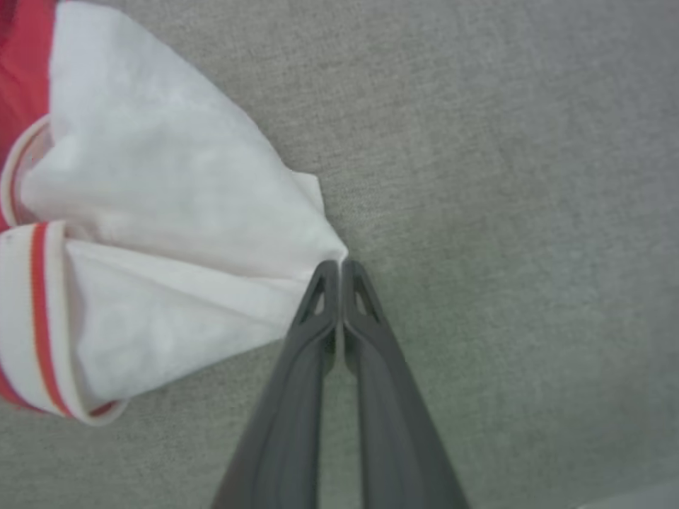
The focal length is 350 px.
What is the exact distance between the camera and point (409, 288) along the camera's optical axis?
120mm

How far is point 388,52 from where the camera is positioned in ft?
0.408

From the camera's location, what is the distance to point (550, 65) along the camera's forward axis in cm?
12.0

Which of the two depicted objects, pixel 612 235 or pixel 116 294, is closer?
pixel 116 294

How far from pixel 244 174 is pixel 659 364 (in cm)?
15.6

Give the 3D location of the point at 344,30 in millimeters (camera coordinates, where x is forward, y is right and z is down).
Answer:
(127, 2, -84)

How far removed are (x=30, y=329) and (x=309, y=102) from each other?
10.8cm

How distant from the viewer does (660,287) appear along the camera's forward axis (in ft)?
0.392

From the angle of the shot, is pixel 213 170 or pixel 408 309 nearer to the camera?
pixel 213 170

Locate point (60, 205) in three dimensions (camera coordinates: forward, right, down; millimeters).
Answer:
(92, -76, -14)

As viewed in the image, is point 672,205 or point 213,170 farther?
point 672,205

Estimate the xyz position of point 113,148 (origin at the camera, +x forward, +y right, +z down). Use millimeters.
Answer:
(89, -60, -28)

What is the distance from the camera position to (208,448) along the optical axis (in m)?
0.118

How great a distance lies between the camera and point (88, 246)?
0.090m

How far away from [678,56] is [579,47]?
3.9 cm

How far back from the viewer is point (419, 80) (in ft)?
0.401

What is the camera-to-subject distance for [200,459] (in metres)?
0.119

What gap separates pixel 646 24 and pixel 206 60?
0.544 ft

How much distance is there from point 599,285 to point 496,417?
59 millimetres

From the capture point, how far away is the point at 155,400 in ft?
0.384
